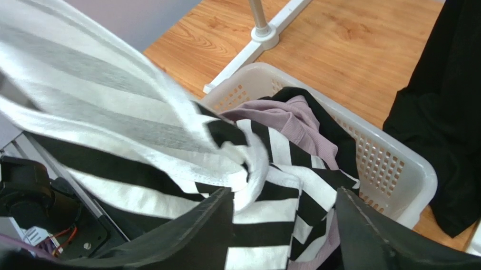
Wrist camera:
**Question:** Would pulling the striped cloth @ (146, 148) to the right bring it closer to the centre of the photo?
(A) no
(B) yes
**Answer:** B

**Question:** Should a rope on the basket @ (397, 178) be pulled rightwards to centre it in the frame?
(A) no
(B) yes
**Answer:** A

